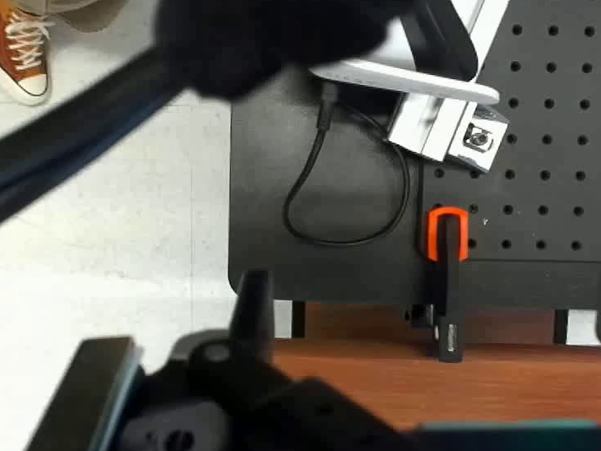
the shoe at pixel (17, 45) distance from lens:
113 centimetres
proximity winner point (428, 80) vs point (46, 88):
Point (428, 80)
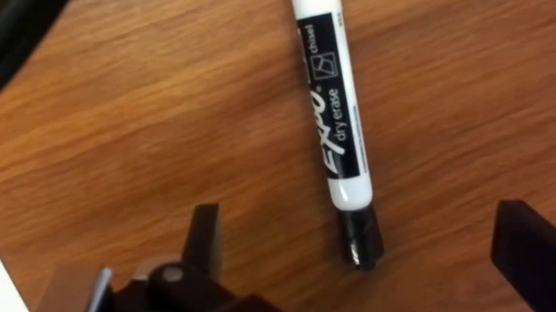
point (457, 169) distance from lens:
21 centimetres
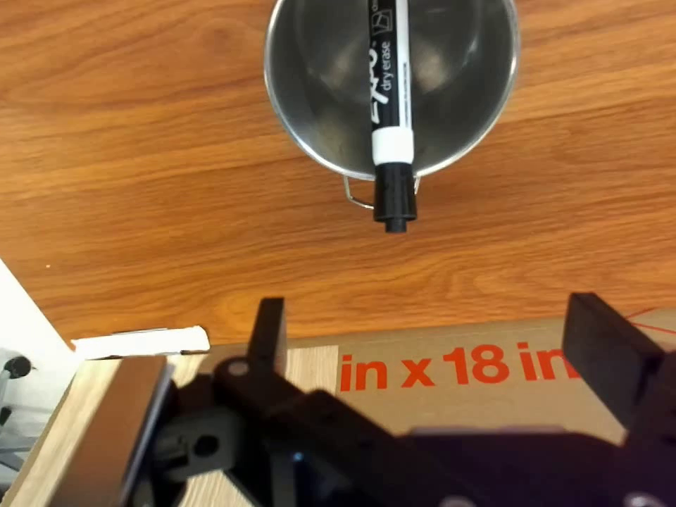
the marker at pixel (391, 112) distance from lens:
19 centimetres
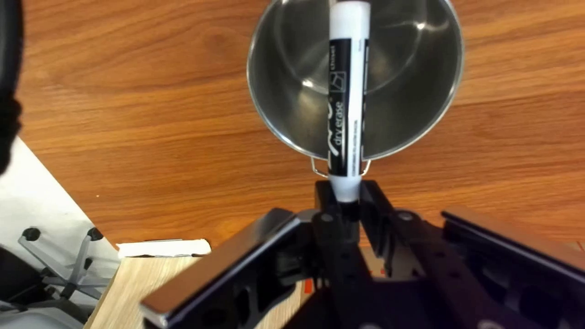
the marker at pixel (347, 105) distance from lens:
14 centimetres
